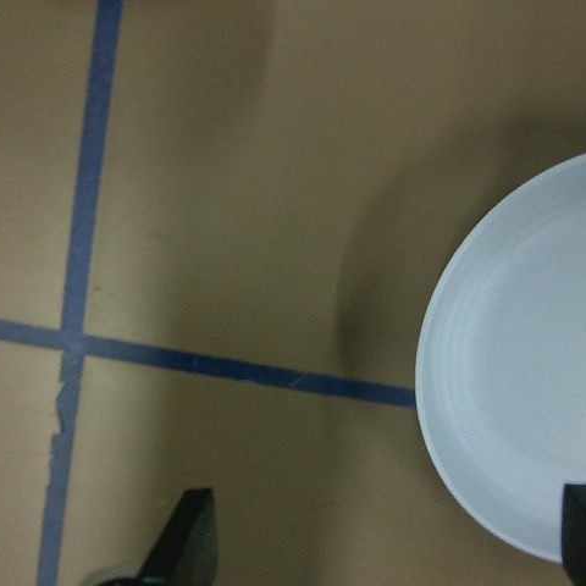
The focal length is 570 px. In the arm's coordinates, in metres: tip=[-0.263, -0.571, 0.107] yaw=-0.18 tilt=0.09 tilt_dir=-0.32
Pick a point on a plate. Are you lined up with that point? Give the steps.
Plate: pixel (571, 360)
Spot straight below the gripper: (347, 385)
Error right in the image ≈ 0.110 m
Error up in the image ≈ 0.008 m
Image right, in the arm's axes = (cos(yaw), sin(yaw)) = (cos(-0.18), sin(-0.18)) = (0.984, -0.179)
Image up, in the arm's axes = (-sin(yaw), cos(yaw)) = (0.179, 0.984)
Move = error right × image right + error up × image up = 0.110 × (0.984, -0.179) + 0.008 × (0.179, 0.984) = (0.110, -0.012) m
New position = tip + move = (-0.263, -0.571) + (0.110, -0.012) = (-0.153, -0.583) m
Length of the move = √(0.110² + (-0.012)²) = 0.111 m
Lined up (within 0.02 m)? 0.111 ≥ 0.02, so no
